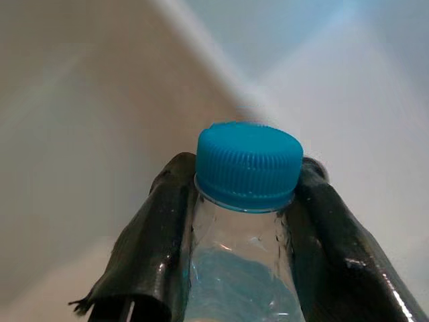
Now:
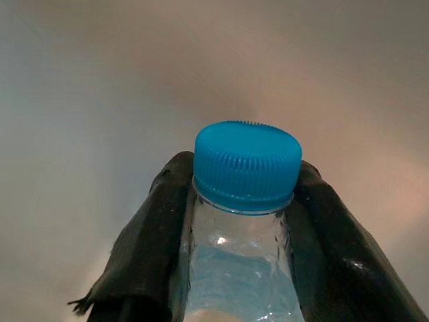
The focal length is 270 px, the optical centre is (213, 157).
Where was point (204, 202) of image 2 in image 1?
moved
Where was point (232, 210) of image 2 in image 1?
moved
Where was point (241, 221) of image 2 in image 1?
moved
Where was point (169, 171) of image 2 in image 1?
on the gripper
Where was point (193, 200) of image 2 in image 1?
on the gripper
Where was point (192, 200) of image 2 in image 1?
on the gripper
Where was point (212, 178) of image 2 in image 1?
moved
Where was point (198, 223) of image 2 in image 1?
moved
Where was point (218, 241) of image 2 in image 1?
moved
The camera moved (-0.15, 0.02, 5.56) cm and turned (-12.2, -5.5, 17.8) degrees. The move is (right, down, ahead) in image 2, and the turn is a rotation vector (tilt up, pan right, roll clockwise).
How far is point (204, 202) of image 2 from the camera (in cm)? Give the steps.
Same point in image 1: it moved, so can't triangulate
Depth by eye ≈ 7.2 cm
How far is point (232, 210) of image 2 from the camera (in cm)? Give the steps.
Same point in image 1: it moved, so can't triangulate
Depth by eye ≈ 6.9 cm
